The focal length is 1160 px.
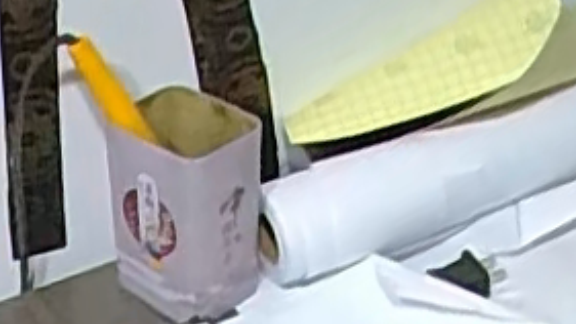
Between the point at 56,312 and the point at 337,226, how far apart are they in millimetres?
177

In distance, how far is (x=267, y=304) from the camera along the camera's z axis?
0.68 metres

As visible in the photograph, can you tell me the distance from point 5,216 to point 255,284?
15.1 cm

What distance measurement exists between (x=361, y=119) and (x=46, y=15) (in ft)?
0.70

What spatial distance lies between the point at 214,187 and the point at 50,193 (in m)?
0.13

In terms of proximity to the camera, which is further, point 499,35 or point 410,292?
point 499,35

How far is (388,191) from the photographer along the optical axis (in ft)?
2.27

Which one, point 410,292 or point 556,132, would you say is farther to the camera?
point 556,132

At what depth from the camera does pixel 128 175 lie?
0.63m

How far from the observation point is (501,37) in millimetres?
741

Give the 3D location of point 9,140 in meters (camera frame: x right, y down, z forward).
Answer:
(-0.158, -0.012, 0.654)

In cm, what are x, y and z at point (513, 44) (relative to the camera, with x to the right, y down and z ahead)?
(14.2, -7.4, 73.9)

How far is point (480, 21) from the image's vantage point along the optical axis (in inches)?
29.43

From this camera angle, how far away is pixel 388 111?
28.91 inches

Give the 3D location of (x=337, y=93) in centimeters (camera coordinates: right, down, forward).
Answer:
(3.0, -4.3, 72.3)

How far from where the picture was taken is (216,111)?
0.68m

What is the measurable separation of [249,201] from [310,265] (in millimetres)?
64

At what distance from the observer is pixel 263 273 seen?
688 mm

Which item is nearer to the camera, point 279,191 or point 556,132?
point 279,191

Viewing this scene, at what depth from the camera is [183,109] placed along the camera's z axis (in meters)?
0.67
